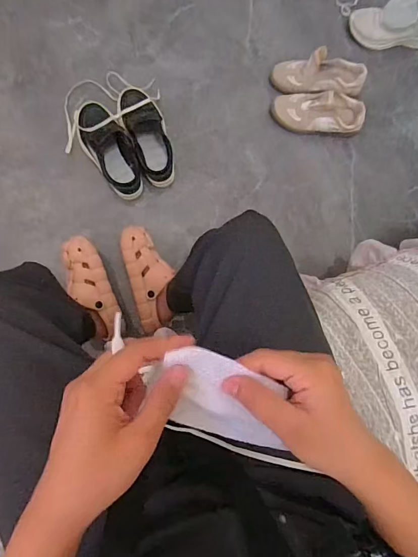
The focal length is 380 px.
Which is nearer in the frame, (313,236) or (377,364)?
(377,364)

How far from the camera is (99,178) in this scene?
952 millimetres

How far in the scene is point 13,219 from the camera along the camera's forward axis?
924 mm

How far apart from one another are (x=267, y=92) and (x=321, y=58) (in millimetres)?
155

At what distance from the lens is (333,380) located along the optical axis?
24.2cm

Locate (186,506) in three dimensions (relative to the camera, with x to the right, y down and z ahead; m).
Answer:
(-0.021, 0.214, 0.360)

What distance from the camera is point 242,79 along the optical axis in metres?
1.010

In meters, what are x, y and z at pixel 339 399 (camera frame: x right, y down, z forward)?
(0.081, 0.076, 0.239)

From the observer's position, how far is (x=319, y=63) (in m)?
0.918

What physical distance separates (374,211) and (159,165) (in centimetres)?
56.1

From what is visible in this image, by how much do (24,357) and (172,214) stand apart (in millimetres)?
583

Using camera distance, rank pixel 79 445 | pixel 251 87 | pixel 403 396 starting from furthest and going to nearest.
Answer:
pixel 251 87 > pixel 403 396 > pixel 79 445

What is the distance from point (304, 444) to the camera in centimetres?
24.0

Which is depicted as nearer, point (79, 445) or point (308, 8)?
point (79, 445)

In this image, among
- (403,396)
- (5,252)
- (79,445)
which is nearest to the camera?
(79,445)

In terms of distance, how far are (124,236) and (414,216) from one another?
73.5 centimetres

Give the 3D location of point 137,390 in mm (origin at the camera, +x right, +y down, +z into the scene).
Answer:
(-50, 78, 269)

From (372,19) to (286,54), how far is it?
22.7 centimetres

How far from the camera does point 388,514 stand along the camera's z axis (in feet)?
0.803

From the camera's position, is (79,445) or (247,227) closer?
(79,445)

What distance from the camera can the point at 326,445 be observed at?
23.8 cm

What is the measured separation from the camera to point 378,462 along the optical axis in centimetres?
25.0

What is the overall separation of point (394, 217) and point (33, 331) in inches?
35.49
